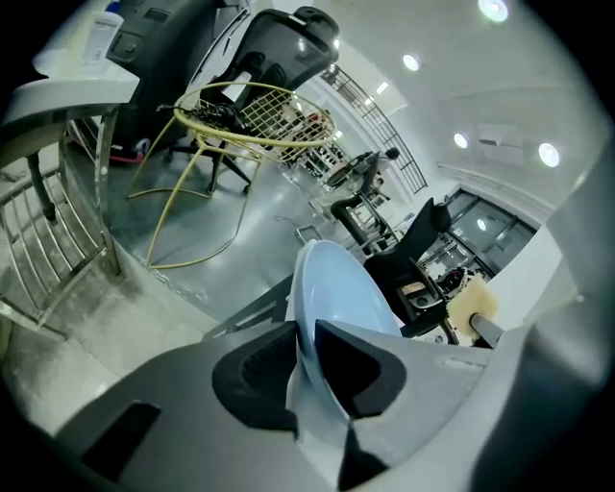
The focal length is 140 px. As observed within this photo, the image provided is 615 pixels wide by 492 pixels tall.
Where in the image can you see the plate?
[336, 294]

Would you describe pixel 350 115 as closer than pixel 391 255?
No

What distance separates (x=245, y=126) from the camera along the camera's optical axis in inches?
15.79

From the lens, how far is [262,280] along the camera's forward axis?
71.4 centimetres

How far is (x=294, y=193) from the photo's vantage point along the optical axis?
1982 millimetres

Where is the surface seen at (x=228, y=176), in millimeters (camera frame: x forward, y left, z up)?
(1032, 631, 590)

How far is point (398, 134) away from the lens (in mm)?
3863

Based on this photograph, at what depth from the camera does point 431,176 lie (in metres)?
4.409

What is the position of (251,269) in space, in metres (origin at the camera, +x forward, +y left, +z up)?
(0.702, 0.274, -0.105)

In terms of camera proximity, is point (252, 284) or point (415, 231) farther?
point (415, 231)

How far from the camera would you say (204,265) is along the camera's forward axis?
0.522 m

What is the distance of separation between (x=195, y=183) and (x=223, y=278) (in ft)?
2.092

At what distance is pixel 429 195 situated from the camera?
4405 millimetres

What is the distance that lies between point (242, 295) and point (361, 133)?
19.174ft

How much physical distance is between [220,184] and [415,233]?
4.519 ft

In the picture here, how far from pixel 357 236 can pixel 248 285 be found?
0.847 m

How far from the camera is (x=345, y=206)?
1091mm

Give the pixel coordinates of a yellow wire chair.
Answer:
(240, 119)

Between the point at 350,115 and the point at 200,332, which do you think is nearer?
the point at 200,332
